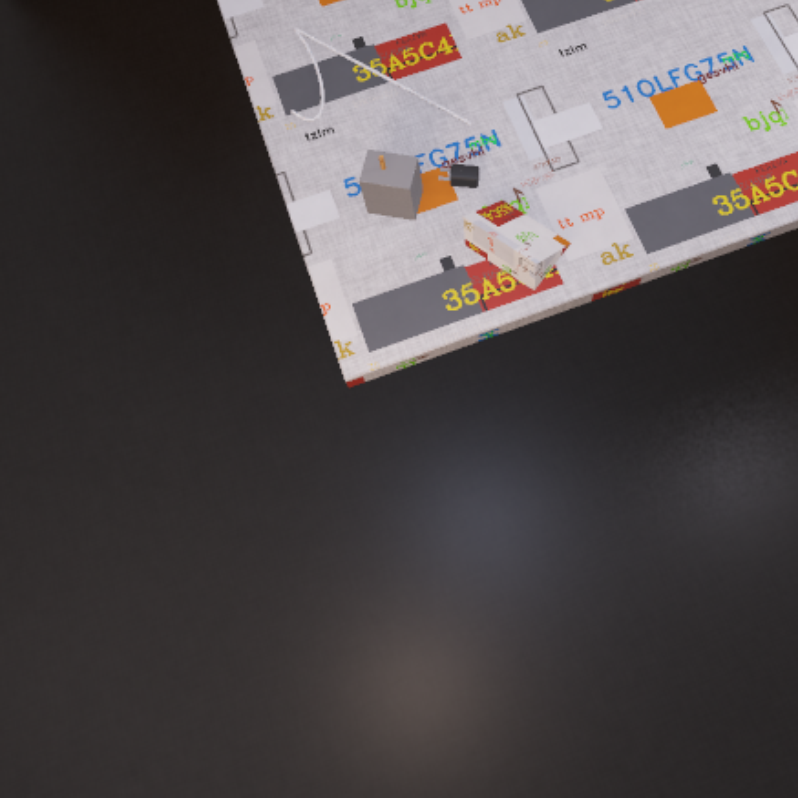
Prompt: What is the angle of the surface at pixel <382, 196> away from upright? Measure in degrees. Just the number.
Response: 0

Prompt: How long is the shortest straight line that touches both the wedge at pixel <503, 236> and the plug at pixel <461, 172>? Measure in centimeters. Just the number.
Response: 3.6

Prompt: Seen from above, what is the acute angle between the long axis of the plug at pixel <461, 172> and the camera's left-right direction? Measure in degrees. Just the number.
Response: 9

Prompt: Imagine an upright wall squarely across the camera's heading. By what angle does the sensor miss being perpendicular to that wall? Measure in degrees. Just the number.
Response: 18

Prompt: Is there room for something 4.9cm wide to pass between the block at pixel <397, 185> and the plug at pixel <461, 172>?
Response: no

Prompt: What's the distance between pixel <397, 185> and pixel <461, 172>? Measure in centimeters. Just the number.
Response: 10.4

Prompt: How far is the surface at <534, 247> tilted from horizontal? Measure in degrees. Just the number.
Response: 42

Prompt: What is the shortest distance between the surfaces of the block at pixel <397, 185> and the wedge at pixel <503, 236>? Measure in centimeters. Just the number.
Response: 7.3

